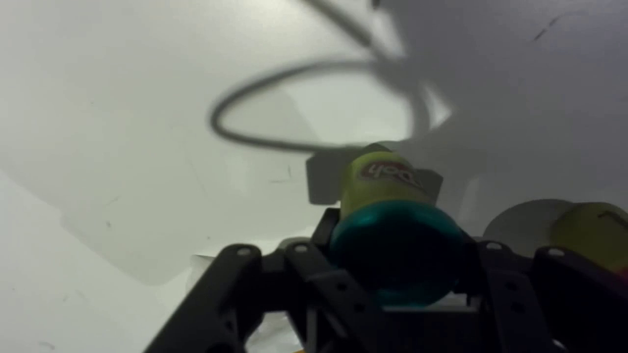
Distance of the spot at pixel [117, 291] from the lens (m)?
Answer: 0.263 m
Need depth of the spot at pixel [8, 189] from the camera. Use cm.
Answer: 22.7 cm
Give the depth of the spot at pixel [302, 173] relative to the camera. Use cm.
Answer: 19.5 cm
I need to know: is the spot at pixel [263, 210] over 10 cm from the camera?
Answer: yes
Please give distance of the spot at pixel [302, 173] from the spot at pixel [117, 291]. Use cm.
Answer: 17.6 cm
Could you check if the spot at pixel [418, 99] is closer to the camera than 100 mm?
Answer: no
